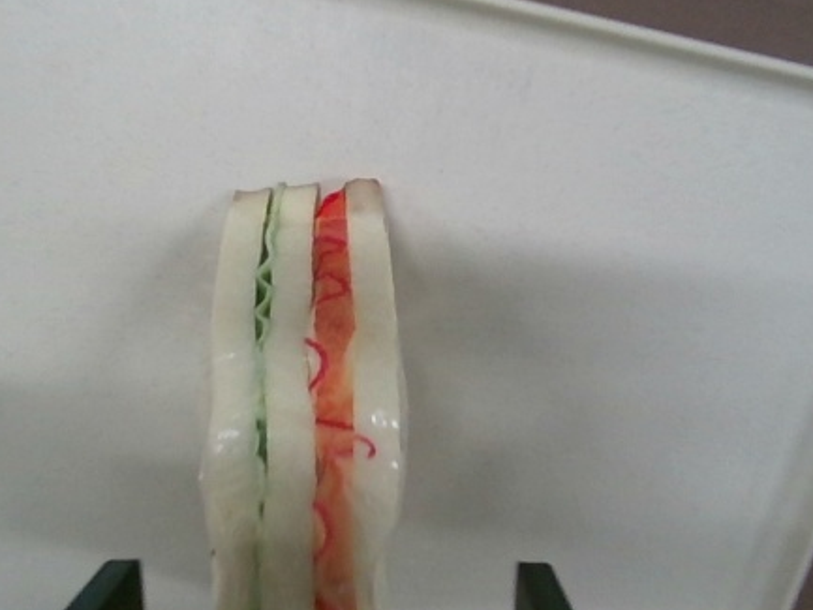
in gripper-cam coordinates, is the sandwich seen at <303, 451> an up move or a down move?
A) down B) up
B) up
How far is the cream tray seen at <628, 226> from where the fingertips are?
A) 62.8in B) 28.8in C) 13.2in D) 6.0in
D) 6.0in
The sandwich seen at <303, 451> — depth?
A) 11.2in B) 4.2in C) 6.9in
C) 6.9in
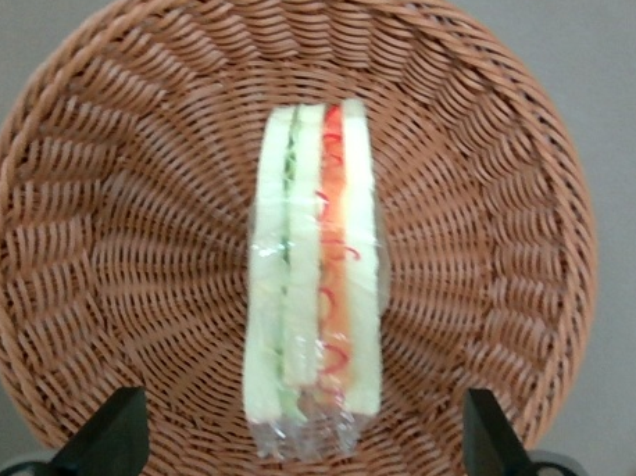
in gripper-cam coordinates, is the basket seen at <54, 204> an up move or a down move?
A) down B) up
B) up
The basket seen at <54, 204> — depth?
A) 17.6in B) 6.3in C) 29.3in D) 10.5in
D) 10.5in
